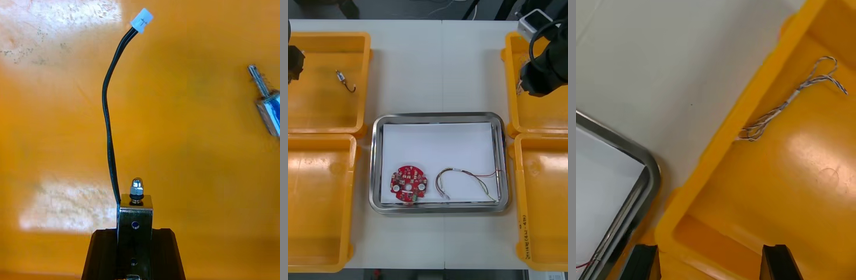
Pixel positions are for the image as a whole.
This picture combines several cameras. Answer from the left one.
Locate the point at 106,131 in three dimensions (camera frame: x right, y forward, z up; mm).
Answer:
(-25, 173, 6)

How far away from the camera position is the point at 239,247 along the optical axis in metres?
0.21

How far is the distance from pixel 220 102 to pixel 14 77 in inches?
5.83

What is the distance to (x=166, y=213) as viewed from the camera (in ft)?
0.66

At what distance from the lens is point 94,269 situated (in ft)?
0.28

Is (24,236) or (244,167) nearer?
(244,167)

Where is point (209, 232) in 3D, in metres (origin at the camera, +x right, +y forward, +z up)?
(0.062, 0.209, -0.082)

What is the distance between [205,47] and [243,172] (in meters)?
0.10

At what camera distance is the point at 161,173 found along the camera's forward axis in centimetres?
18.6

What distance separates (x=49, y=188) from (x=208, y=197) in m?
0.13

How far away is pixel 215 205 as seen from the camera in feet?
0.65

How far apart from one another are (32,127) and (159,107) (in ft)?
0.32

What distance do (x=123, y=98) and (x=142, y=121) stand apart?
22 millimetres

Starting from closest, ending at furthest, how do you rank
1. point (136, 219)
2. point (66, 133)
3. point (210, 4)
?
point (136, 219), point (210, 4), point (66, 133)

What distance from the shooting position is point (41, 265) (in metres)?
0.22

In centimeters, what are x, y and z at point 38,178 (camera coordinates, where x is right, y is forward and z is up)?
(-8.4, 18.7, -3.2)

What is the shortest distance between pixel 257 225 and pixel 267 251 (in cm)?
3.2

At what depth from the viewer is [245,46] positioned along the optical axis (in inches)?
5.98

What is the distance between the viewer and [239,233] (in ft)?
0.69

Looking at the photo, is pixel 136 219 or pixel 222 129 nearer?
pixel 136 219

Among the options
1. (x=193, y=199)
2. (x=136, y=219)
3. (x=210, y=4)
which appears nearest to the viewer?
(x=136, y=219)

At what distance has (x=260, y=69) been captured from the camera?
6.19 inches

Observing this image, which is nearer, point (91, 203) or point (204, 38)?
point (204, 38)
